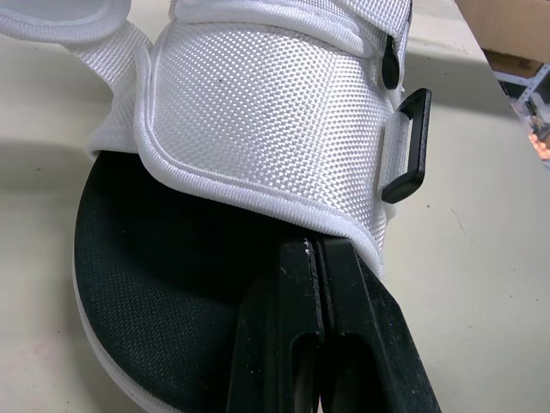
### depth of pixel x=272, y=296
Somewhere near 6.3 cm.

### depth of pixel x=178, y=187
Somewhere near 8.2 cm.

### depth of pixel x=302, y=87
Somewhere near 9.1 cm.

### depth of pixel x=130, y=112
Somewhere near 10.9 cm.

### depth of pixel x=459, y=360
Somewhere near 10.8 cm.

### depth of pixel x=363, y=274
Somewhere near 6.7 cm.

